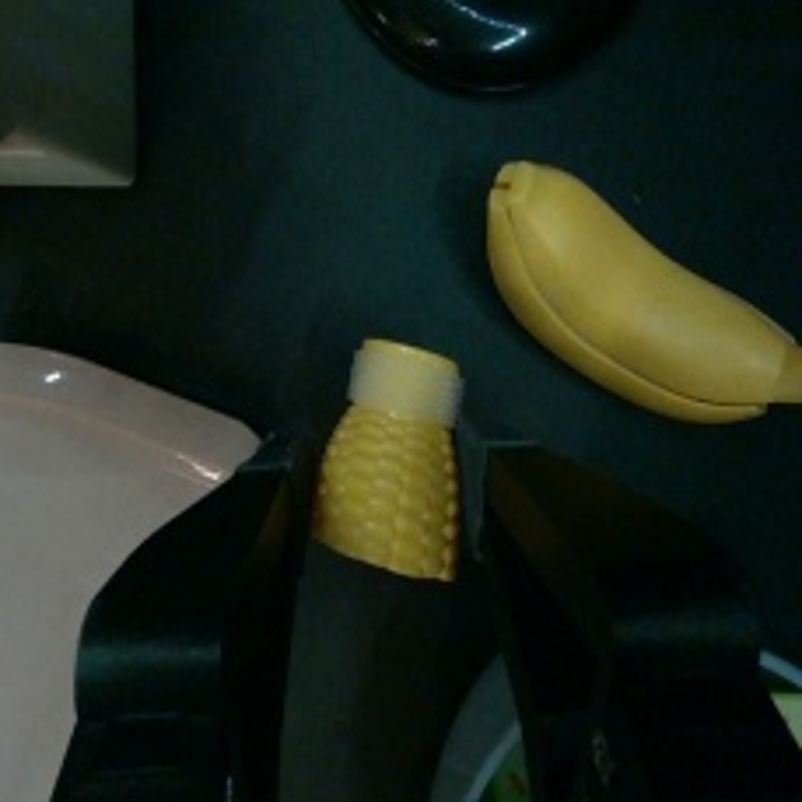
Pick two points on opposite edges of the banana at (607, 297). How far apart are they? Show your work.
True size ≈ 8.2 cm
Edge pixels: (487, 210), (766, 411)
Size in pixels = sqrt((766 - 487)^2 + (411 - 210)^2) = 344 px
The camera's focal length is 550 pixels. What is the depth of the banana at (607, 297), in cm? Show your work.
Distance = focal length * true size / size in pixels = 550 * 8.2 / 344 = 13.1 cm
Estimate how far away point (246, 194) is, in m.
0.165
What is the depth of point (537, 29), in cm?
15.1
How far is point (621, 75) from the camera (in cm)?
16.2
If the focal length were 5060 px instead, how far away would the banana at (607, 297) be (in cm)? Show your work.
Distance = focal length * true size / size in pixels = 5060 * 8.2 / 344 = 120.6 cm
